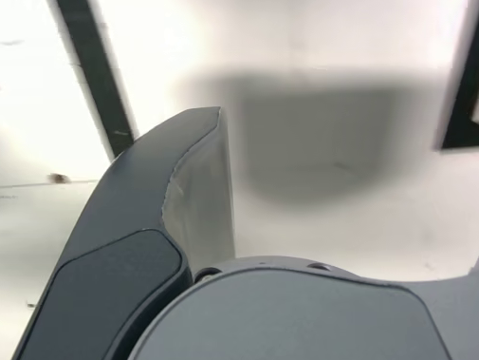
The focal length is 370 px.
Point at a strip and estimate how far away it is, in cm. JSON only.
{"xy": [77, 22], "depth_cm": 17.6}
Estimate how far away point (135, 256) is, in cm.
6.9
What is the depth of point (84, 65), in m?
0.19
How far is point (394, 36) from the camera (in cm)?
17.3
